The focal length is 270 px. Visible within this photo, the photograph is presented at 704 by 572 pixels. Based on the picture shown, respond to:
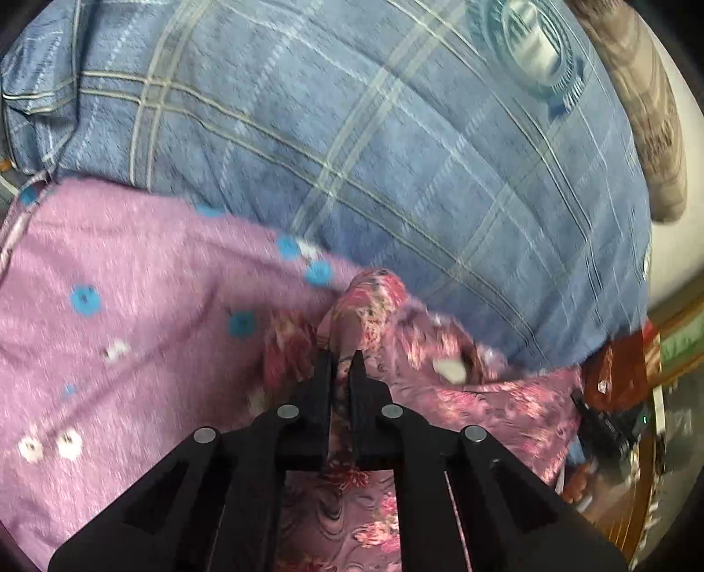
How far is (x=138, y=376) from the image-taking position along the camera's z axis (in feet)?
0.378

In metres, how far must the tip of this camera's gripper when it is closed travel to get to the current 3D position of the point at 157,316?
0.114

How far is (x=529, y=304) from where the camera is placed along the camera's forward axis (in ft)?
1.037

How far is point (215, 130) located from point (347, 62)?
103 millimetres

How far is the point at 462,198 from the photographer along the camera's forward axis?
219 mm

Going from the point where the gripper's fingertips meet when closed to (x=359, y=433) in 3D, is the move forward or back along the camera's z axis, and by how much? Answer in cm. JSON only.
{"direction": "back", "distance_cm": 5.9}

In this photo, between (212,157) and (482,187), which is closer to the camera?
(212,157)

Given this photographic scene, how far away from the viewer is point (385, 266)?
0.258 metres

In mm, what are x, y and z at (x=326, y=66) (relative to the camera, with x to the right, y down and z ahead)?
(-12, -152, 136)

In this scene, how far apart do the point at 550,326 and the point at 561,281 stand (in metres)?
0.100

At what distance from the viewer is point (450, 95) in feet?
0.517

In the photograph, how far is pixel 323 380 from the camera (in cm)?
9.6

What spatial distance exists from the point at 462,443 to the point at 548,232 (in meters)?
0.303

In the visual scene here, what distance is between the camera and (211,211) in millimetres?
173

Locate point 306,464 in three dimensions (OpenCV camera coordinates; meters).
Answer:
(-0.011, 0.048, 0.064)

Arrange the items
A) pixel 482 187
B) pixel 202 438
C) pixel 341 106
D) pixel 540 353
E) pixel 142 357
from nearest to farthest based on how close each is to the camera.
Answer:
pixel 202 438 → pixel 142 357 → pixel 341 106 → pixel 482 187 → pixel 540 353

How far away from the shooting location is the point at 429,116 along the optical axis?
169 mm

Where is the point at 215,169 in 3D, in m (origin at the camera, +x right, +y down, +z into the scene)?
(-0.095, -0.090, 0.170)

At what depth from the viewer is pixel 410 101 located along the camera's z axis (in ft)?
0.526

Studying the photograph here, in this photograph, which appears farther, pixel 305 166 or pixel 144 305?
pixel 305 166

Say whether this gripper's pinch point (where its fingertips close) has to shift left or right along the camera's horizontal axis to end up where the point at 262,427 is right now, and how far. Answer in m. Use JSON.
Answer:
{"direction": "left", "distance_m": 0.024}

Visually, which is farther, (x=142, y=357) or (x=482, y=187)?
(x=482, y=187)

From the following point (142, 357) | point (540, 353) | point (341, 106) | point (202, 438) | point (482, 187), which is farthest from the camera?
point (540, 353)

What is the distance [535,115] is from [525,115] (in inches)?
0.59

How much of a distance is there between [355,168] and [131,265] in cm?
17.6

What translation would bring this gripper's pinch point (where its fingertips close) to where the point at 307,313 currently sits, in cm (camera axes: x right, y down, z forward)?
(-2.6, -1.9, 6.4)
